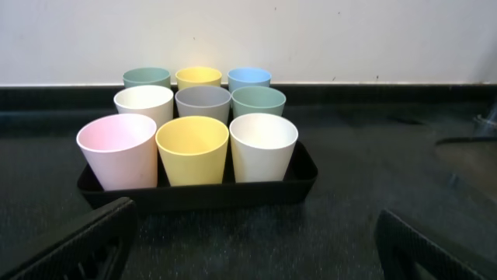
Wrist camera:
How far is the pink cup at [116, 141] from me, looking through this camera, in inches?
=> 11.0 in
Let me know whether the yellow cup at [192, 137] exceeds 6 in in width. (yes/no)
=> no
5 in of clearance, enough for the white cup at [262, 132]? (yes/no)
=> yes
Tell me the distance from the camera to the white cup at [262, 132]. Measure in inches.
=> 12.1 in
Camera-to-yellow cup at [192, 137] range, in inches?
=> 11.6 in
